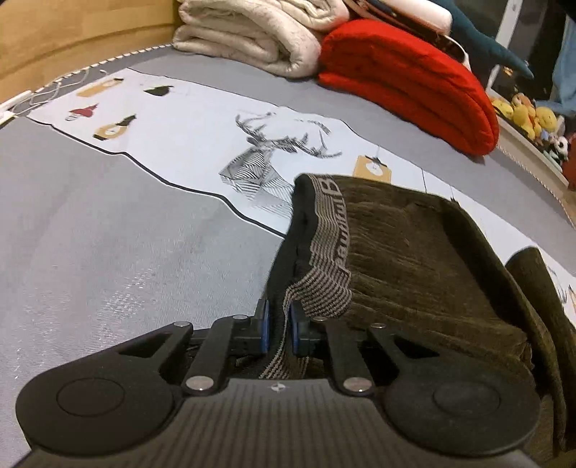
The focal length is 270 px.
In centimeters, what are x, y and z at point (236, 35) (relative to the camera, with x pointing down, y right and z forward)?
(-63.6, -13.3, 63.9)

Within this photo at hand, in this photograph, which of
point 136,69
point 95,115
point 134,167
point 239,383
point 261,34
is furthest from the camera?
point 261,34

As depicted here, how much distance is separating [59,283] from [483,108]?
902mm

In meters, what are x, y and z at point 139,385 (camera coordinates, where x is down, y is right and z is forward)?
(0.037, -0.036, 0.054)

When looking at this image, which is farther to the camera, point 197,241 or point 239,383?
point 197,241

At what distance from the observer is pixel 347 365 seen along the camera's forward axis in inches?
2.71

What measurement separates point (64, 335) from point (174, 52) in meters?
0.928

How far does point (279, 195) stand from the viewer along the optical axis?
0.292 metres

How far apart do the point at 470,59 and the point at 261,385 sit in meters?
1.065

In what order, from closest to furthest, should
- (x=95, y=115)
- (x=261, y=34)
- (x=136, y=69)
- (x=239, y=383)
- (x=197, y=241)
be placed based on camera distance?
1. (x=239, y=383)
2. (x=197, y=241)
3. (x=95, y=115)
4. (x=136, y=69)
5. (x=261, y=34)

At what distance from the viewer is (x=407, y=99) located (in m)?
0.610

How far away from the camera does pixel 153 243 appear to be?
213mm

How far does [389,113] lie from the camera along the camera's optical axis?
65.0 centimetres

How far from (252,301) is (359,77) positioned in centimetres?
70.6

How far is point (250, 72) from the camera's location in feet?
2.064

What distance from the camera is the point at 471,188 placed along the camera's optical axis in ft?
1.551

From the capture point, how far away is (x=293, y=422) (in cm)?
4.8

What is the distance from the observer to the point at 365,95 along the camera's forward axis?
655mm

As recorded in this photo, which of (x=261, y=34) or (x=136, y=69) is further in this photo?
(x=261, y=34)

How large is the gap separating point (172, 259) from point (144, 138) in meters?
0.215

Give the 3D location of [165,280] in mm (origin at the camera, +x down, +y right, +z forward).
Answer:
(30, -89, 194)

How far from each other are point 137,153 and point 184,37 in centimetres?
73.3

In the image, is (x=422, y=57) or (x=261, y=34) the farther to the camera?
(x=261, y=34)
